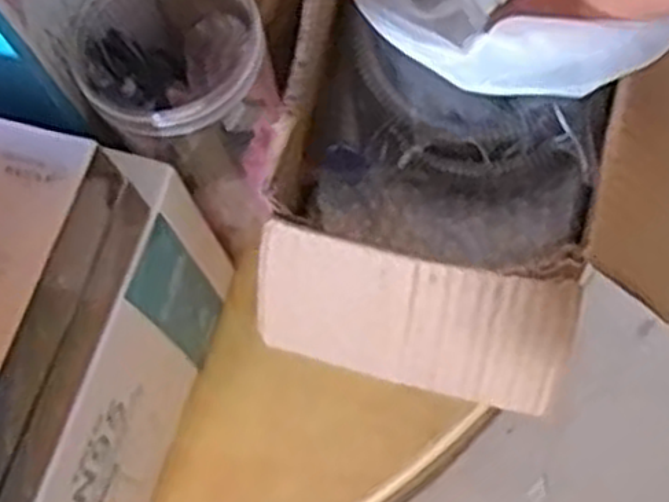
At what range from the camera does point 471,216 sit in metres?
0.426

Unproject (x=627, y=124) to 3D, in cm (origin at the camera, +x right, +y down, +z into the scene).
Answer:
(11.5, -5.0, 38.2)

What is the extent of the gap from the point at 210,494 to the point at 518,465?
0.189 meters

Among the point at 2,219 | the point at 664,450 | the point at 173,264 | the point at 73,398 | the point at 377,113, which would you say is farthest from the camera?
the point at 664,450

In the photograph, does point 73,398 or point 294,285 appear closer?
point 73,398

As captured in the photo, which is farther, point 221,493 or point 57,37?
point 221,493

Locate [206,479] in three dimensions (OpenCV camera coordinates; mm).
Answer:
(-56, 101, 448)

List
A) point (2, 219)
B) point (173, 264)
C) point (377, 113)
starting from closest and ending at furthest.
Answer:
point (2, 219)
point (173, 264)
point (377, 113)

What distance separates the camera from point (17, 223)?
0.982 ft

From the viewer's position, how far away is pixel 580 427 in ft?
1.844

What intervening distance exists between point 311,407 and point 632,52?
8.21 inches

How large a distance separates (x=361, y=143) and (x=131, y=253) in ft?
0.411

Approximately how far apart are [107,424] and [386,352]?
0.111 m

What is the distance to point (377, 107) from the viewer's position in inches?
16.98

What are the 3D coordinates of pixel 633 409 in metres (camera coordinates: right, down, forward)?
(0.172, 0.090, 0.567)

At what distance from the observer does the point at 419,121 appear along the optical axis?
1.381 feet

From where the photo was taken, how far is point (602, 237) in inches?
14.61

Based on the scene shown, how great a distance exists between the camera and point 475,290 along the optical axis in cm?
36.9

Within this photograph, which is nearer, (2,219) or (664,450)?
(2,219)

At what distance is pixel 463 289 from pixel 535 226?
69 millimetres

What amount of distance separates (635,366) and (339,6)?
278 mm

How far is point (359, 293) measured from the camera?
1.266ft

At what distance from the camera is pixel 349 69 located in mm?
441
